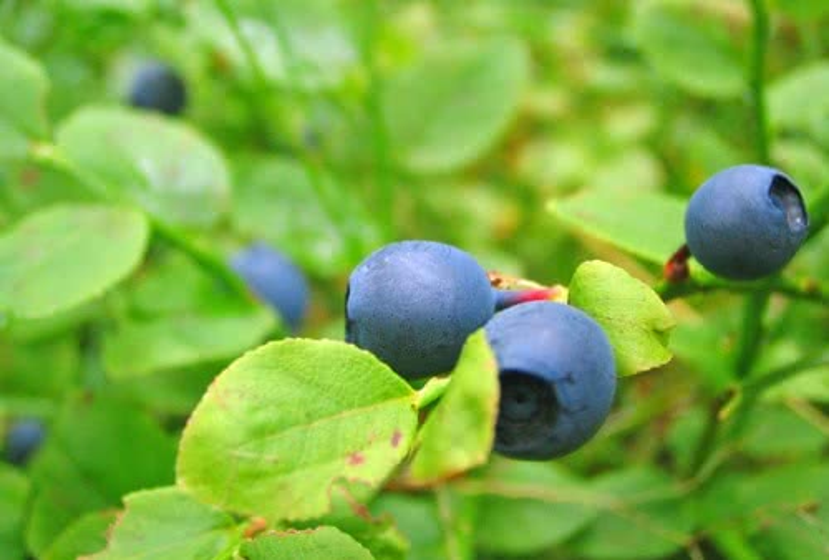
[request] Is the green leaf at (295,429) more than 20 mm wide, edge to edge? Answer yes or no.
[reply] No
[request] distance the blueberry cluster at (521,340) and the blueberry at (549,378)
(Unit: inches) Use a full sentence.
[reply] The actual distance between the blueberry cluster at (521,340) and the blueberry at (549,378) is close to 0.1 in.
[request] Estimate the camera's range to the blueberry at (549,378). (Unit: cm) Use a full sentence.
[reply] From where the picture was taken, the blueberry at (549,378) is about 7.4 cm away.
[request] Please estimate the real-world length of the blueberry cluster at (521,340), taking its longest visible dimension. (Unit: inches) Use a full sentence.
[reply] Along its longest axis, the blueberry cluster at (521,340) measures 0.6 in.
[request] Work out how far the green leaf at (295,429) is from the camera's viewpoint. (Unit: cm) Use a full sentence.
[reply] Looking through the camera, the green leaf at (295,429) is about 7.8 cm away.
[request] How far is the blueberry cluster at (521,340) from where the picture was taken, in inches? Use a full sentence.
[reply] The blueberry cluster at (521,340) sits 2.9 in from the camera.
